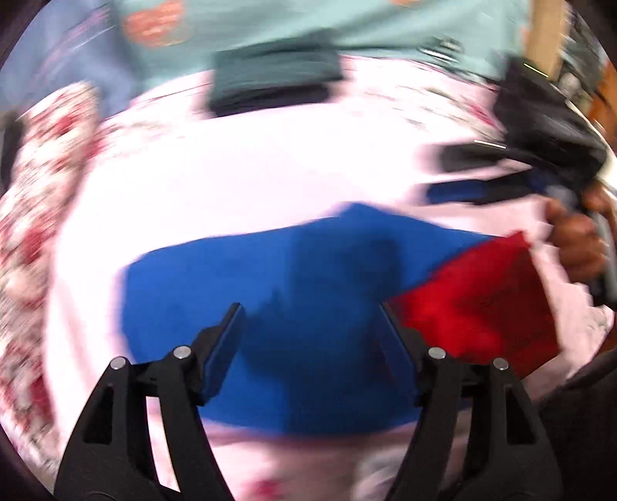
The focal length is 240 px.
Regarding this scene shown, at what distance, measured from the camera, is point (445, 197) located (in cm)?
16.1

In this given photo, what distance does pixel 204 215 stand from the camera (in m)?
0.26

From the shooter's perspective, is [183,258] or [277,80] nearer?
[183,258]

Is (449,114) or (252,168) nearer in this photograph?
(252,168)

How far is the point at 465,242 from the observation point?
221 mm

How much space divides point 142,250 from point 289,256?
0.611 ft

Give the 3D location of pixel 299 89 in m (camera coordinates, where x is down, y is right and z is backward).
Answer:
(-0.258, -0.014, -0.330)

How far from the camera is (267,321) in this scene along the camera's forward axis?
19.3 centimetres

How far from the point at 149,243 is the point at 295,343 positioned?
0.21 meters

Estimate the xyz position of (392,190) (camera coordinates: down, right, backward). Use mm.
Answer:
(-67, 103, -271)

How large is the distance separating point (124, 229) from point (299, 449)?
333 millimetres

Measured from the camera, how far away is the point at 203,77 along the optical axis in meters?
0.41

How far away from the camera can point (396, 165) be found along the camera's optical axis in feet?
0.96

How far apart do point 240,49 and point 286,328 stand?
1.616 ft

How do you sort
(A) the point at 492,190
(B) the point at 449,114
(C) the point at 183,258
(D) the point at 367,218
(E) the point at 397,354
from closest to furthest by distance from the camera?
(E) the point at 397,354 < (A) the point at 492,190 < (C) the point at 183,258 < (D) the point at 367,218 < (B) the point at 449,114

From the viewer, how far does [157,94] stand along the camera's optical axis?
389 millimetres

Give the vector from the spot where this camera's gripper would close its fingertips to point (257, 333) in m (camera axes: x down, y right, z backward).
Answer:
(0.039, -0.043, -0.056)

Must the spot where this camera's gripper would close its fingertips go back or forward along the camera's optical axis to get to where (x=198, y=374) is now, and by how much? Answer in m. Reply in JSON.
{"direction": "back", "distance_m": 0.064}

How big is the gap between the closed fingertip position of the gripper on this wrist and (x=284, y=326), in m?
0.07

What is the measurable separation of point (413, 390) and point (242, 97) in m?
0.41

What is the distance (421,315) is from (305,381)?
0.341ft

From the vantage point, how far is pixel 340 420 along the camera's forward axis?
5.90 inches

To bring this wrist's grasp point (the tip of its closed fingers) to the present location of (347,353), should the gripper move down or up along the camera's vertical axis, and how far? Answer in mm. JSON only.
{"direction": "down", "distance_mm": 52}

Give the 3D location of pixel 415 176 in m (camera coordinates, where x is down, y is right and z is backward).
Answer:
(-0.092, 0.142, -0.283)

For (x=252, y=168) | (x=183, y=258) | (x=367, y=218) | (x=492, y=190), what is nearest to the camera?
(x=492, y=190)

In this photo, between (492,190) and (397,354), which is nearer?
(397,354)

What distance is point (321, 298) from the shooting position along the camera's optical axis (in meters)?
0.20
